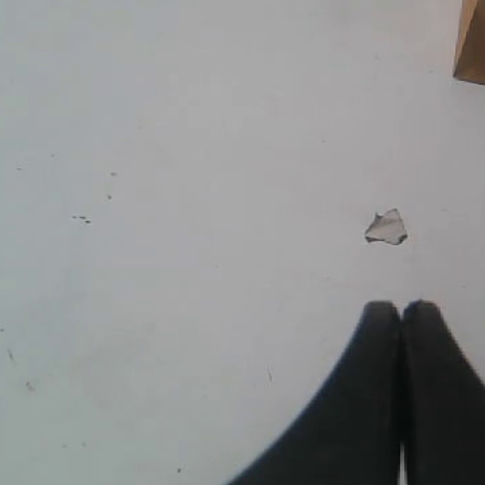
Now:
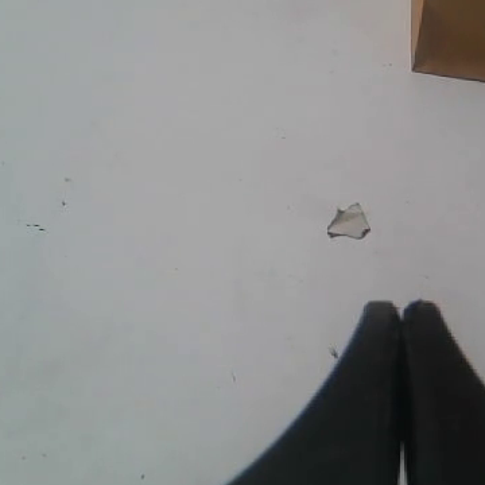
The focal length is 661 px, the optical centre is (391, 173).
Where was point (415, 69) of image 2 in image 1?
[457, 76]
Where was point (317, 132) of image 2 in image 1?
[357, 137]
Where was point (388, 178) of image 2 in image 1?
[427, 186]
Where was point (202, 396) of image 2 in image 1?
[238, 394]
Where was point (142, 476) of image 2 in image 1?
[177, 470]
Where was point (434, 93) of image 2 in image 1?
[475, 103]
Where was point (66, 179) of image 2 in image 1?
[112, 172]
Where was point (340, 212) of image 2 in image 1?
[378, 217]
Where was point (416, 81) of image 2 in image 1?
[459, 90]
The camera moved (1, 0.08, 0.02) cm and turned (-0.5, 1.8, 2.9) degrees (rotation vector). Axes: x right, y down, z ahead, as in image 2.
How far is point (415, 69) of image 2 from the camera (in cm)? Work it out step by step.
In image 1: (457, 76)
Lens distortion: small
Corrected for the turn = (457, 76) rotated by (0.5, -1.8, -2.9) degrees = (431, 68)
Parallax in x = 431 - 415 = 16 px
Pixels from centre = 431 - 391 = 40 px
Depth = (focal length * move right - pixels from centre * move ahead) / parallax = (661 * 1 - 40 * 0.02) / 16 = (661 - 0.8) / 16 = 660.2 / 16 = 41.3 cm
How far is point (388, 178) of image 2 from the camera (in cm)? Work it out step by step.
In image 1: (427, 186)
Lens distortion: small
Corrected for the turn = (427, 186) rotated by (0.5, -1.8, -2.9) degrees = (407, 179)
Parallax in x = 407 - 388 = 19 px
Pixels from centre = 407 - 391 = 16 px
Depth = (focal length * move right - pixels from centre * move ahead) / parallax = (661 * 1 - 16 * 0.02) / 19 = (661 - 0.32) / 19 = 660.68 / 19 = 34.8 cm
